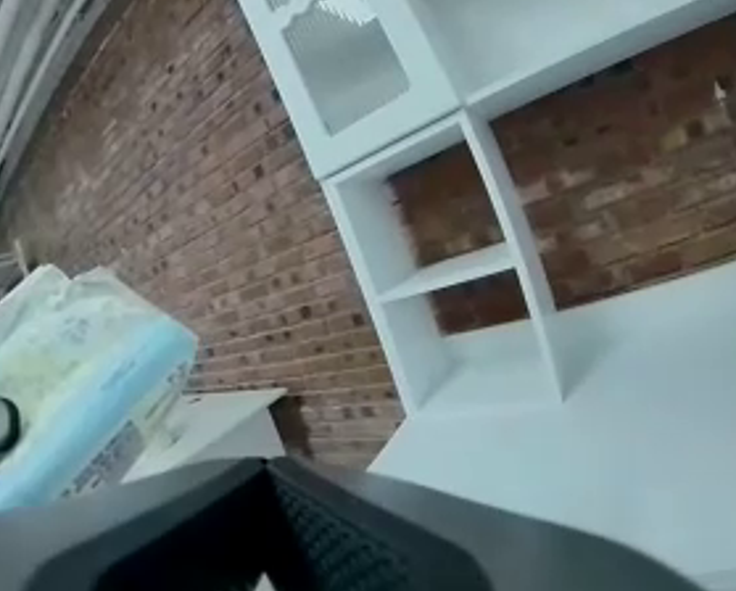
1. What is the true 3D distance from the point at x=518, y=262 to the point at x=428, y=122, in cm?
26.6 centimeters
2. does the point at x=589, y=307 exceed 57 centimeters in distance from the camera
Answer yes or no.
Yes
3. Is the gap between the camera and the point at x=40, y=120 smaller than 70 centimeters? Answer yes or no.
No
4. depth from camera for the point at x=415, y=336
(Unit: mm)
877 millimeters
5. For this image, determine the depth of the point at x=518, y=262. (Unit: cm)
64.6 centimeters
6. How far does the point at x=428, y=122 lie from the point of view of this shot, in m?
0.632 meters
